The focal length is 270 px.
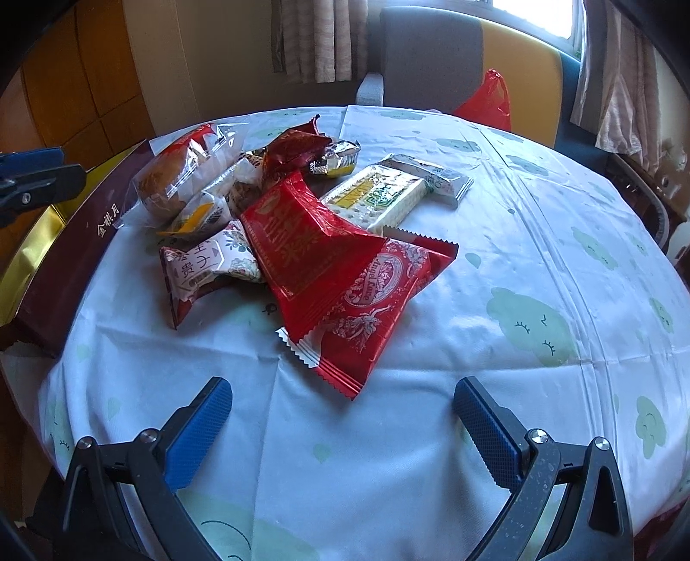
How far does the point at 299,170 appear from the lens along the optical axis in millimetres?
167

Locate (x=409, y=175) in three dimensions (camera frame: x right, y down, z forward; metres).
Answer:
(0.052, -0.099, 0.189)

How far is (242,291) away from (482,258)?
0.498ft

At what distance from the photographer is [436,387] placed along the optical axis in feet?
0.36

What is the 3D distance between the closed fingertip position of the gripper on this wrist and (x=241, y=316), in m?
0.06

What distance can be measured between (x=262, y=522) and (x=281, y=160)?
0.673ft

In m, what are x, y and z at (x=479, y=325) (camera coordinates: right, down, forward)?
(0.072, 0.013, 0.127)

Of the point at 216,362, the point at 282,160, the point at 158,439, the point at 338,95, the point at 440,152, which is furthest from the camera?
the point at 338,95

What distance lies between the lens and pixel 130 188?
7.93 inches

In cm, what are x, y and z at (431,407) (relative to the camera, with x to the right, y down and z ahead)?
(3.8, 4.6, 10.5)

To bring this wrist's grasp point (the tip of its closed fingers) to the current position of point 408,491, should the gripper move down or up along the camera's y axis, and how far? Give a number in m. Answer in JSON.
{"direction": "down", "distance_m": 0.039}

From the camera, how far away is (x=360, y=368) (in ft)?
0.35

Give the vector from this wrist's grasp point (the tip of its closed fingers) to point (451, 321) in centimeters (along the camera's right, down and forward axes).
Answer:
(5.5, -2.6, 0.0)

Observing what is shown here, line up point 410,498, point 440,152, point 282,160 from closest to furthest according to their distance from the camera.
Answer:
point 410,498 → point 282,160 → point 440,152

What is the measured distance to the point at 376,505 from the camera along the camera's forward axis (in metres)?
0.08

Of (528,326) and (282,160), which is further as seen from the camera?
(282,160)

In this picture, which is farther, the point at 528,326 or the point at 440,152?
the point at 440,152

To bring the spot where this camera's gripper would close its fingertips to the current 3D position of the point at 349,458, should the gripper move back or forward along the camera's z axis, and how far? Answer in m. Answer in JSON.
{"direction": "back", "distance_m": 0.036}

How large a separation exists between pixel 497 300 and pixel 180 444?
0.17 m

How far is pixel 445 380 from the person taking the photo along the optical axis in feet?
0.36

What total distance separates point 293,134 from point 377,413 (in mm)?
187

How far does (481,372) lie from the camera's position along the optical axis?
112 millimetres

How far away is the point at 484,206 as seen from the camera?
0.19 meters

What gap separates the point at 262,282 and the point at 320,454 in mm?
91

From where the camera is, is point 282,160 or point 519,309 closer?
point 519,309

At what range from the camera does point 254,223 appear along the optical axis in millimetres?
151

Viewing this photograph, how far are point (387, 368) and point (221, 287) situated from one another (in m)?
0.10
